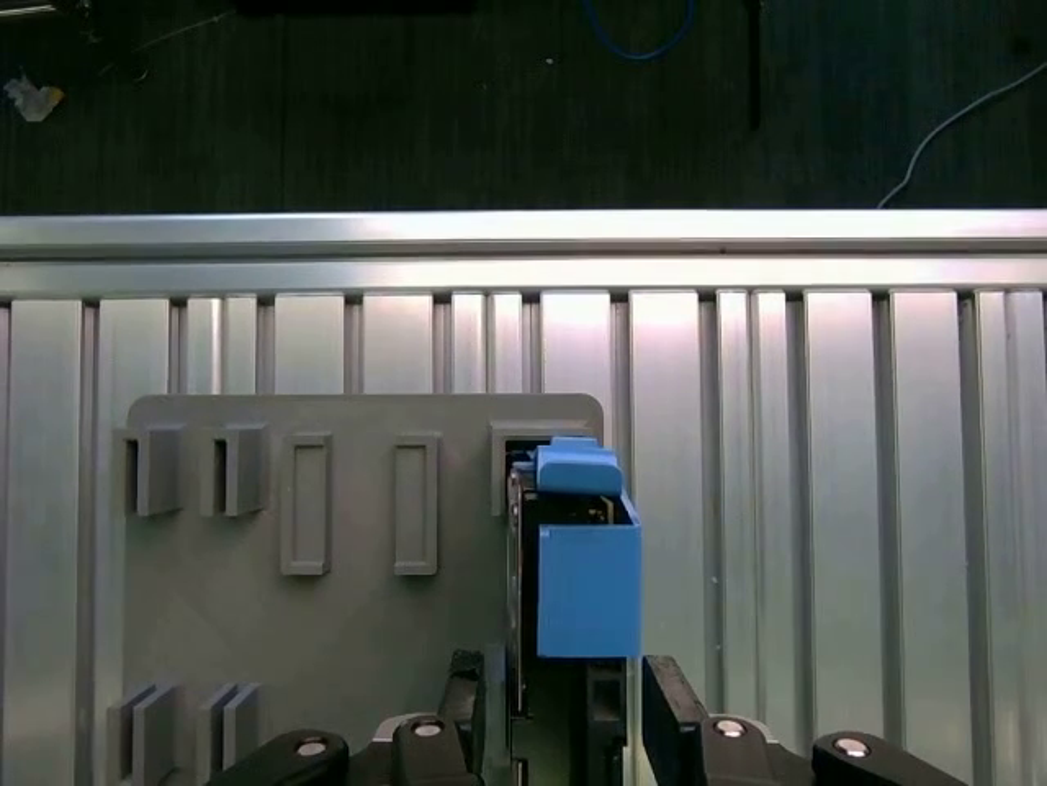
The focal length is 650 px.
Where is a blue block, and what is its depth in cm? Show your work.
Position in the image: (586, 560)
Opposite edges: (588, 526), (588, 657)
Size in the image = 657 − 526 = 131 px
Physical size ≈ 2.5 cm
Depth = focal length × physical size / size in the image = 650 × 2.5 / 131 = 12.4 cm
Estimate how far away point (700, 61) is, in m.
1.128
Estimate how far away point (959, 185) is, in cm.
114.4
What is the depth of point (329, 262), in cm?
29.0
